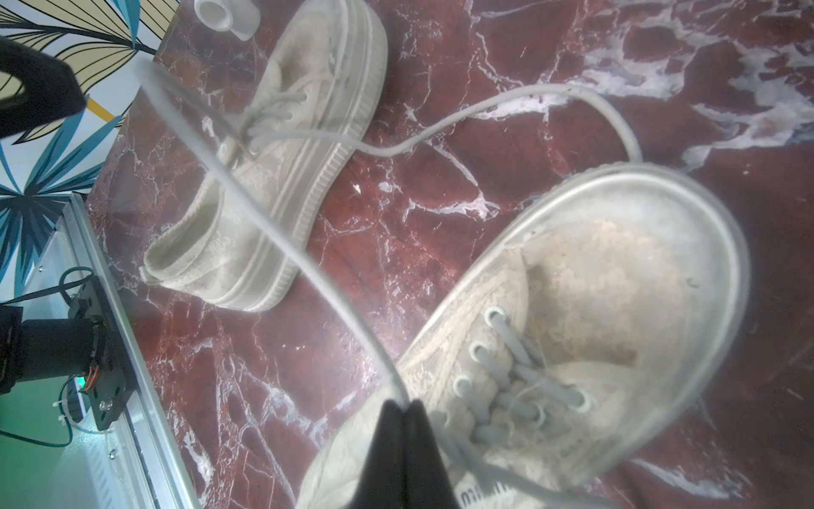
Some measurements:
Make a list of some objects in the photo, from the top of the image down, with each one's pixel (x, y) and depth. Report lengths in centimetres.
1. white shoe: [325, 72], 20.1 cm
2. white shoe: [602, 311], 12.1 cm

